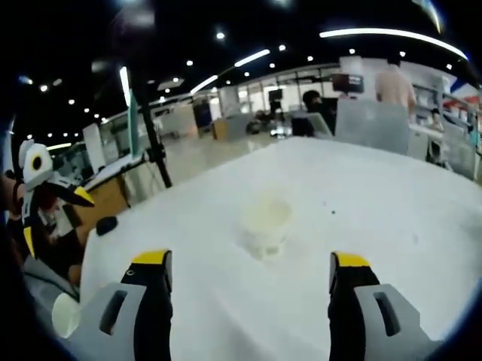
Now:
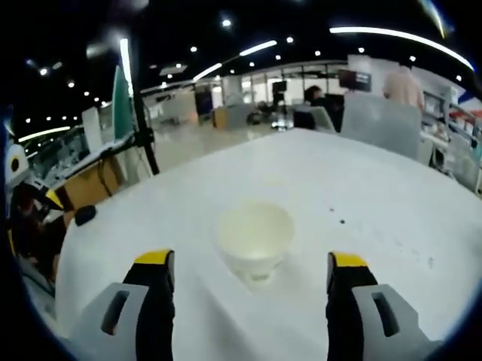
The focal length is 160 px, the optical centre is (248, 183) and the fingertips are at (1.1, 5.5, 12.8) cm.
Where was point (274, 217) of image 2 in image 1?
[279, 216]
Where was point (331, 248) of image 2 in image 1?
[333, 247]
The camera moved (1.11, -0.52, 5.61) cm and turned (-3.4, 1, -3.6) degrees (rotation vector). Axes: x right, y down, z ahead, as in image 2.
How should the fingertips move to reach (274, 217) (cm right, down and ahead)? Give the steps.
Same point in image 1: (279, 216)
Lens distortion: small
Corrected for the turn = (279, 216) rotated by (3.4, -1, 3.6) degrees = (274, 208)
Parallax in y = 208 - 217 = -9 px, too small to triangulate
Estimated depth ≈ 15.2 cm
Right of the camera ≈ 2.5 cm
Down from the camera ≈ 3.4 cm
Offset = (right, down, depth) - fingertips = (2.5, 3.4, 15.2) - (1.1, 5.5, 12.8) = (1.4, -2.1, 2.4) cm
Would the fingertips close on that exact spot? no
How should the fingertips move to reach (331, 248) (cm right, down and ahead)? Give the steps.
Same point in image 1: (333, 247)
Lens distortion: too large to triangulate
Estimated depth ≈ 19.2 cm
Right of the camera ≈ 11.8 cm
Down from the camera ≈ 9.3 cm
Offset = (right, down, depth) - fingertips = (11.8, 9.3, 19.2) - (1.1, 5.5, 12.8) = (10.7, 3.8, 6.4) cm
Would the fingertips close on that exact spot? no
